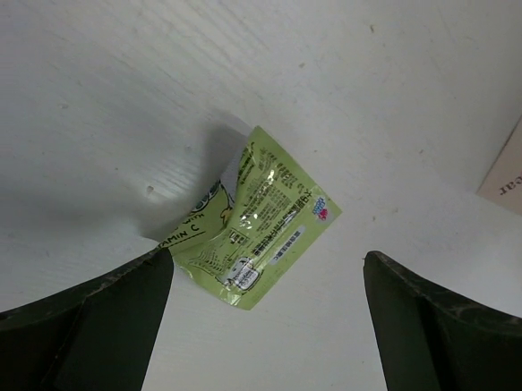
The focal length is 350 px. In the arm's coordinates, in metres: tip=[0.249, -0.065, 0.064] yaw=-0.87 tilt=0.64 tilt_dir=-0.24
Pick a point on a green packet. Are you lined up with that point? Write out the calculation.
Green packet: at (236, 246)
Where the gripper would land if lowered vertically: (234, 223)
Gap right in the image ≈ 0.002 m
Gap up in the image ≈ -0.018 m
Image right, in the arm's axes = (cos(yaw), sin(yaw)) = (cos(-0.87), sin(-0.87)) = (0.645, -0.764)
Image up, in the arm's axes = (-sin(yaw), cos(yaw)) = (0.764, 0.645)
Move = gap right * image right + gap up * image up = 0.002 * (0.645, -0.764) + (-0.018) * (0.764, 0.645) = (-0.012, -0.013) m
New position = tip + move = (0.249, -0.065) + (-0.012, -0.013) = (0.237, -0.078) m
Length of the move = sqrt((-0.012)^2 + (-0.013)^2) = 0.018 m
Lined up (within 0.02 m)? 0.018 < 0.02, so yes
